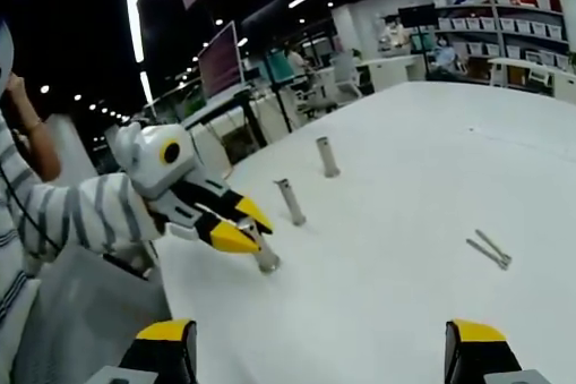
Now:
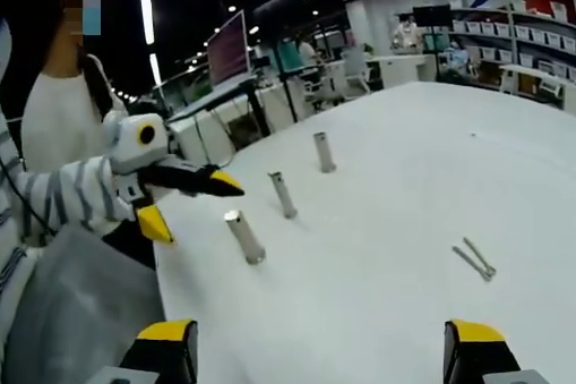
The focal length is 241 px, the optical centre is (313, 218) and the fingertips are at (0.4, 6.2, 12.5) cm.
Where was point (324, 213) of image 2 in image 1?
[331, 218]
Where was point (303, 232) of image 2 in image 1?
[313, 238]
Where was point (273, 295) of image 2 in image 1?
[283, 301]
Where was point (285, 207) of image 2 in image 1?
[294, 214]
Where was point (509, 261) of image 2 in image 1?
[522, 249]
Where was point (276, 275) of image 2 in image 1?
[288, 282]
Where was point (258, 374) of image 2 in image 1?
[264, 378]
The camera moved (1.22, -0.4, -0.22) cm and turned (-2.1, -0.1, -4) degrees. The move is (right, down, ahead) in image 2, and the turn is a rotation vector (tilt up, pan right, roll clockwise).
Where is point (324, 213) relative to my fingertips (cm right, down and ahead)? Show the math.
In image 1: (331, 218)
Lens distortion: small
With the camera's turn undone = (331, 218) rotated by (2.1, 0.1, 4) degrees = (332, 210)
Shift in x = 332 - 324 = 8 px, too small to triangulate
Depth by eye ≈ 30.6 cm
Right of the camera = (x - centre x) × depth / focal length = (324 - 313) × 30.6 / 241 = 1.4 cm
Down from the camera = (y - centre y) × depth / focal length = (213 - 218) × 30.6 / 241 = -0.6 cm
From the fingertips = (right, down, depth) - fingertips = (1.4, -0.6, 30.6) - (0.4, 6.2, 12.5) = (1.0, -6.8, 18.1) cm
Between the fingers? no
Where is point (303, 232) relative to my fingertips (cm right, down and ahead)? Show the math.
In image 1: (313, 238)
Lens distortion: small
With the camera's turn undone = (313, 238) rotated by (2.1, 0.1, 4) degrees = (312, 229)
Shift in x = 312 - 303 = 9 px, too small to triangulate
Depth by eye ≈ 28.7 cm
Right of the camera = (x - centre x) × depth / focal length = (303 - 313) × 28.7 / 241 = -1.2 cm
Down from the camera = (y - centre y) × depth / focal length = (232 - 218) × 28.7 / 241 = 1.7 cm
From the fingertips = (right, down, depth) - fingertips = (-1.2, 1.7, 28.7) - (0.4, 6.2, 12.5) = (-1.6, -4.5, 16.2) cm
Between the fingers? no
